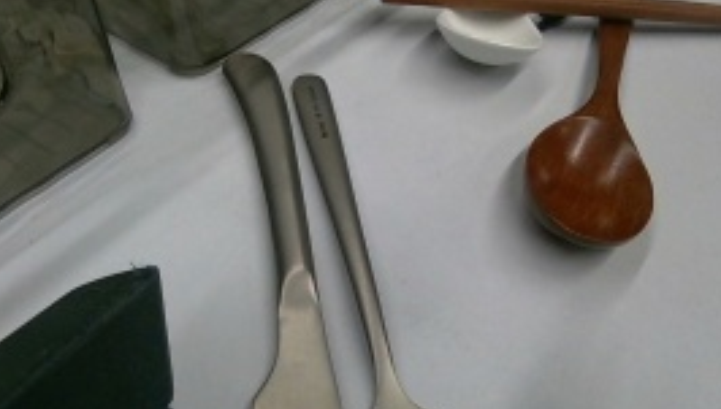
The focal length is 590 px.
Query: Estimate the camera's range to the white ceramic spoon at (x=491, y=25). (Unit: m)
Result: Approximately 0.238 m.
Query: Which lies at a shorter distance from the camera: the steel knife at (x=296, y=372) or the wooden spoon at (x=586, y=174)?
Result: That's the steel knife.
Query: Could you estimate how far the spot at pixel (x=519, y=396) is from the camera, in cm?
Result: Around 14.5 cm.
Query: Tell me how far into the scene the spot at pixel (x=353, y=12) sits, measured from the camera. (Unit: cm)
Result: I'd say 26.1 cm.
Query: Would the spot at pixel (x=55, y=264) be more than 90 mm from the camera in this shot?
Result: Yes
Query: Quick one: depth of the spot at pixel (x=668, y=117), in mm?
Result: 225 mm, roughly.
